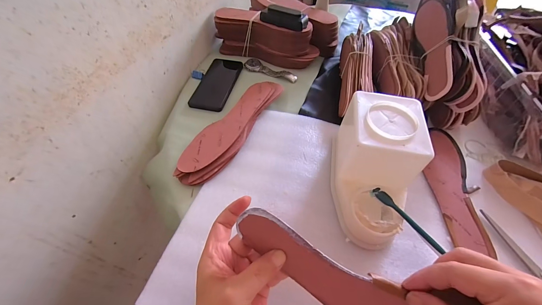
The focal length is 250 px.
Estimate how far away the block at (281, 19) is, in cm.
55.4
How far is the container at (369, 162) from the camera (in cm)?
35.2
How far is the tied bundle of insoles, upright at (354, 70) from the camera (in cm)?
52.6
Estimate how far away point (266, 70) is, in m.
0.583
